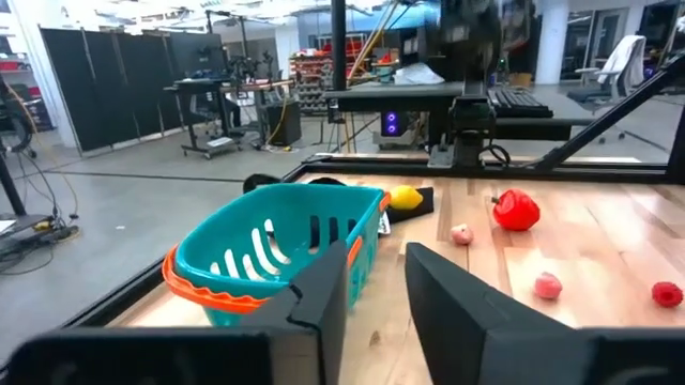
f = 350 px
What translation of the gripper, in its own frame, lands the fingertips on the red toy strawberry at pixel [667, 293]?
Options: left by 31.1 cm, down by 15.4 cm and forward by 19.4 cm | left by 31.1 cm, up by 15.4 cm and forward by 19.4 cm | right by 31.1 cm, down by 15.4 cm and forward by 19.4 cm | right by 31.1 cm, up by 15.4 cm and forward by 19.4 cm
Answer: right by 31.1 cm, down by 15.4 cm and forward by 19.4 cm
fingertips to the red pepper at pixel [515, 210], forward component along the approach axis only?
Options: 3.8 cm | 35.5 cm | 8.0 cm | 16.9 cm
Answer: 35.5 cm
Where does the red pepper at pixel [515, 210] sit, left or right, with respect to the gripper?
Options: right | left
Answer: right
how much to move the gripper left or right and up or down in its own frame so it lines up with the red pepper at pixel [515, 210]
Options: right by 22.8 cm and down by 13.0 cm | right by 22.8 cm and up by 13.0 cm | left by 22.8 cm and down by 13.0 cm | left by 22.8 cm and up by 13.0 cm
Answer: right by 22.8 cm and down by 13.0 cm
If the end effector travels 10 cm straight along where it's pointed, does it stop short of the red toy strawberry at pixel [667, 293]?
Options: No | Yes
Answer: Yes
